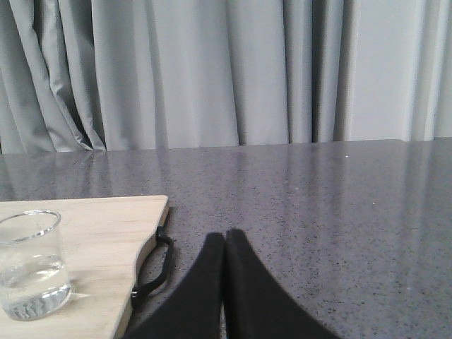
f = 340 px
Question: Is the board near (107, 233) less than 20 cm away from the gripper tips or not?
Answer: No.

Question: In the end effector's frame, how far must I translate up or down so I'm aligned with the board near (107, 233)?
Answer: Down: 12.2 cm.

